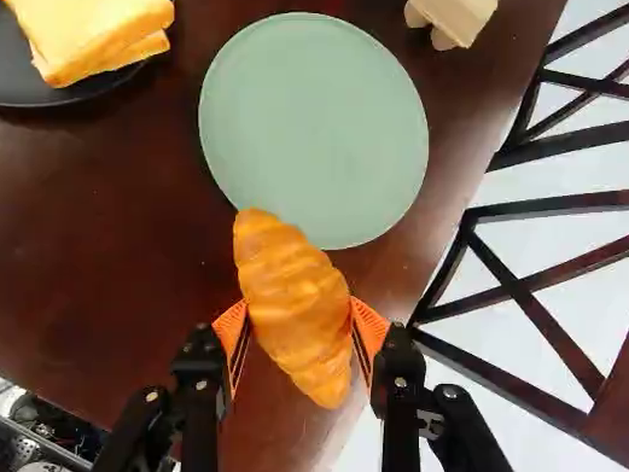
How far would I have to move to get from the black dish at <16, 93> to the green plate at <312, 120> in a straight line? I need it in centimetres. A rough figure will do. 27
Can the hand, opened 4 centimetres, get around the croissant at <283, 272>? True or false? False.
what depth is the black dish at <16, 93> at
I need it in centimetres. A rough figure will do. 24
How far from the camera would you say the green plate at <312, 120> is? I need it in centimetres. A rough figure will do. 31
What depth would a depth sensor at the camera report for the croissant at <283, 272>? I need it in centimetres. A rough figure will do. 17
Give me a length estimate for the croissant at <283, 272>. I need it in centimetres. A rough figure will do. 13
